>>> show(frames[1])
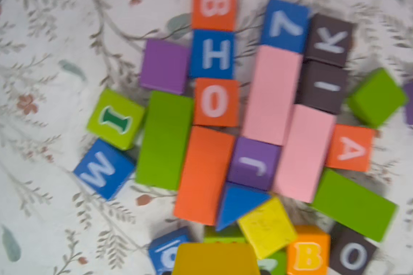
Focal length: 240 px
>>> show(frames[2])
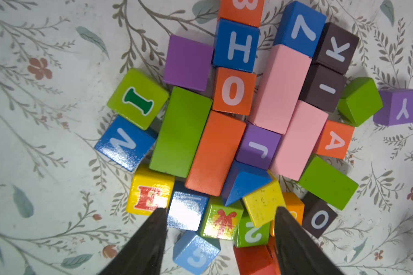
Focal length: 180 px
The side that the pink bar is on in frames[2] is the right.
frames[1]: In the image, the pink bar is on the right.
